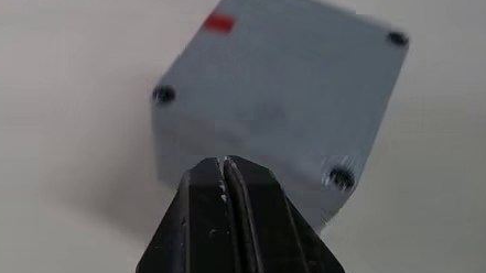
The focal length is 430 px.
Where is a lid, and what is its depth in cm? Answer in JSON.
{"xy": [285, 89], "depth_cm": 14.4}
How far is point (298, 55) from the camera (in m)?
0.154
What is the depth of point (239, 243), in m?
0.066
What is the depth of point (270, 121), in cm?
13.6
